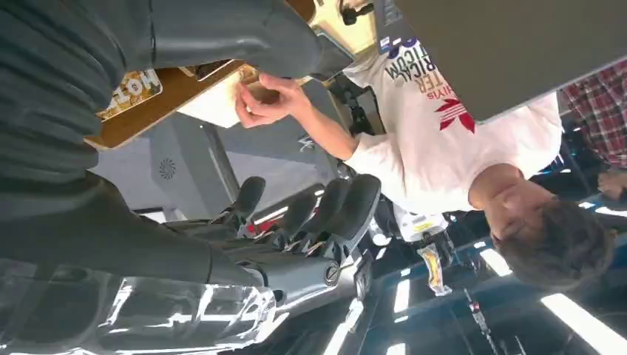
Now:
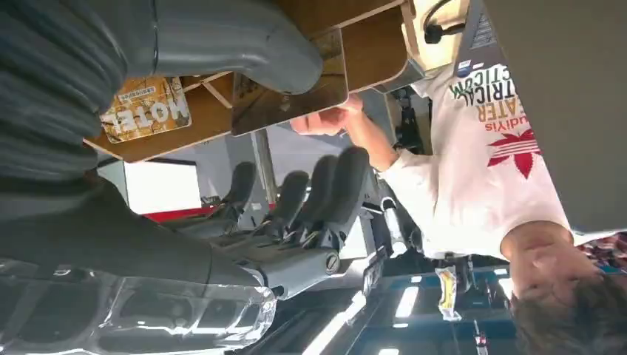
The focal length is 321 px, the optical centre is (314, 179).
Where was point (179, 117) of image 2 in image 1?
[151, 87]
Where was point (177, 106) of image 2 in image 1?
[148, 78]
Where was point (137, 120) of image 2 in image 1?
[115, 98]
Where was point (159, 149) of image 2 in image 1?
[138, 128]
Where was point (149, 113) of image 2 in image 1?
[126, 89]
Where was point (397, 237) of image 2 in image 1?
[375, 229]
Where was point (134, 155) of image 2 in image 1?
[115, 140]
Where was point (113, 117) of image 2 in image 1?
hidden
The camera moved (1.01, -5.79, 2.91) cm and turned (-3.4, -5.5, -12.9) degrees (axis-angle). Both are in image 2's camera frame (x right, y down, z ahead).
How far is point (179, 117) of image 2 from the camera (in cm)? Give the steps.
Same point in image 1: (151, 87)
Lens distortion: small
With the camera's turn undone = (151, 87) rotated by (3.4, 5.5, 12.9) degrees = (211, 40)
Parallax in y = 40 - 117 = -77 px
Pixels from centre = 40 - 179 = -139 px
Depth = (focal length * move down - pixels from centre * move ahead) / parallax = (321 * (-5.79) - (-139) * 2.91) / (-77) = (-1858.59 - (-404.49)) / (-77) = -1454.1 / (-77) = 18.9 cm
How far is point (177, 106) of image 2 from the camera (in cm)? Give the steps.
Same point in image 1: (148, 78)
Lens distortion: small
With the camera's turn undone = (148, 78) rotated by (3.4, 5.5, 12.9) degrees = (210, 30)
Parallax in y = 30 - 106 = -76 px
Pixels from centre = 30 - 179 = -149 px
Depth = (focal length * move down - pixels from centre * move ahead) / parallax = (321 * (-5.79) - (-149) * 2.91) / (-76) = (-1858.59 - (-433.59)) / (-76) = -1425 / (-76) = 18.8 cm
